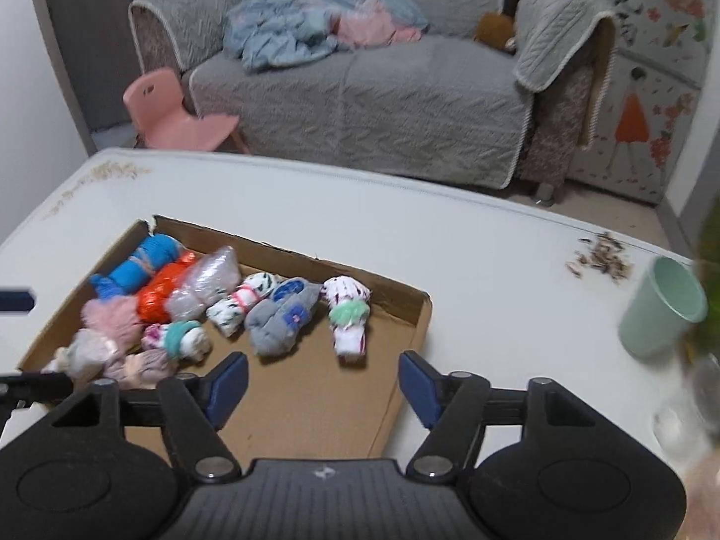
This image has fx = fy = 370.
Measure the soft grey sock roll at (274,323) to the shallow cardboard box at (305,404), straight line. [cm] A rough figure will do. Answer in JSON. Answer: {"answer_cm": 7}
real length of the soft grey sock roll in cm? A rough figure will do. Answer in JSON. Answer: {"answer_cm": 7}
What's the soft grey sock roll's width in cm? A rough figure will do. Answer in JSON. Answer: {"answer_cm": 4}
